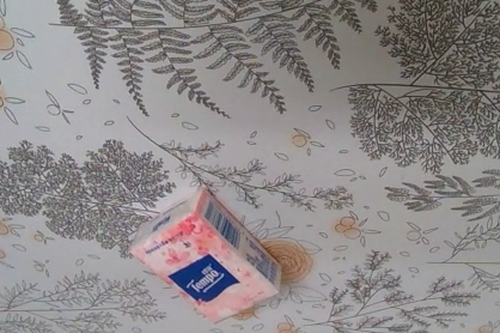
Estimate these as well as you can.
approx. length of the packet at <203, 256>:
3.0 inches
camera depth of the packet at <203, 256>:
10.2 inches
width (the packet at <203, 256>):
2.1 inches
